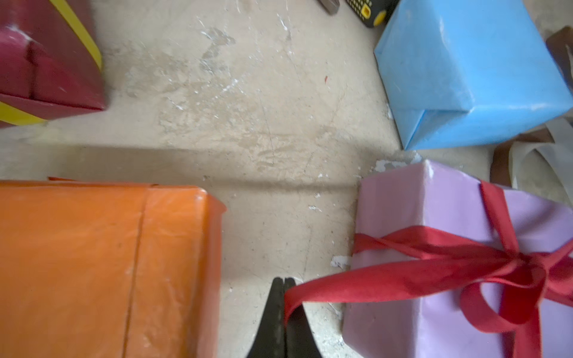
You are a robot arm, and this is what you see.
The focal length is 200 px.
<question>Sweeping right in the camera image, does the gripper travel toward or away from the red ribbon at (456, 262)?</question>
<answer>toward</answer>
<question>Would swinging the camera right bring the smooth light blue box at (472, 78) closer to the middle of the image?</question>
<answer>yes</answer>
